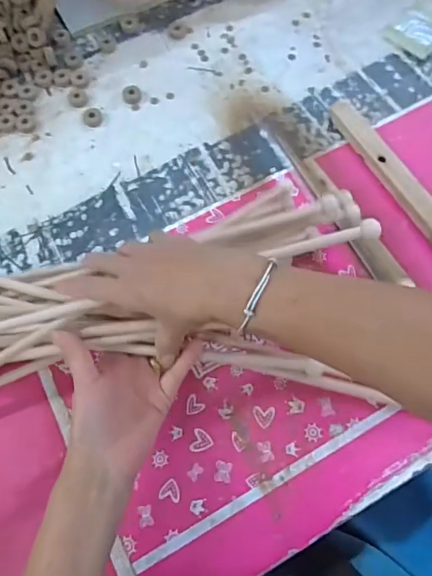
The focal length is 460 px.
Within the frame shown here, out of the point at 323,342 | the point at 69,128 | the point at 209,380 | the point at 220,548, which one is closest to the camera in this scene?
the point at 323,342

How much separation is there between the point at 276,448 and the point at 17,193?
0.428m

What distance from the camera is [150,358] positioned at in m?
0.452

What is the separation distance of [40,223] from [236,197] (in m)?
0.238

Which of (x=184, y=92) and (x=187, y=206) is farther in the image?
(x=184, y=92)

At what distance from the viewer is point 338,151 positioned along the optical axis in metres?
0.582

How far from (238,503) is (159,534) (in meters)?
0.077

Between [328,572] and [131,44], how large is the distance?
697 millimetres

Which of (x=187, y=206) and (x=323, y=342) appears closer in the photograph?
(x=323, y=342)

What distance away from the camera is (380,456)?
17.48 inches

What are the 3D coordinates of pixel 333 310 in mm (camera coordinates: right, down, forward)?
(74, 14, 292)

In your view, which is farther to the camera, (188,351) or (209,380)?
(209,380)

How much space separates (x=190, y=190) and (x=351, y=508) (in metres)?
0.384

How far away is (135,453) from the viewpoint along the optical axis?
1.296 feet

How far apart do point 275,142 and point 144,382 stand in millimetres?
346

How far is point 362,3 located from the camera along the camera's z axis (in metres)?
0.669

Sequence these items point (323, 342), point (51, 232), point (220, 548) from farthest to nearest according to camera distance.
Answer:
1. point (51, 232)
2. point (220, 548)
3. point (323, 342)

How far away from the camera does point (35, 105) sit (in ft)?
2.024

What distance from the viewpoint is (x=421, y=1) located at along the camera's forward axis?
0.664 meters

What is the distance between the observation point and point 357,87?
0.617 meters

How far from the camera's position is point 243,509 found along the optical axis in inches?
17.03

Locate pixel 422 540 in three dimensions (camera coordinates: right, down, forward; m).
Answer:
(0.197, 0.240, 0.446)

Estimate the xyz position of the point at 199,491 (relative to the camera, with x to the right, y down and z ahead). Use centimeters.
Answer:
(-1.5, 19.1, 43.9)
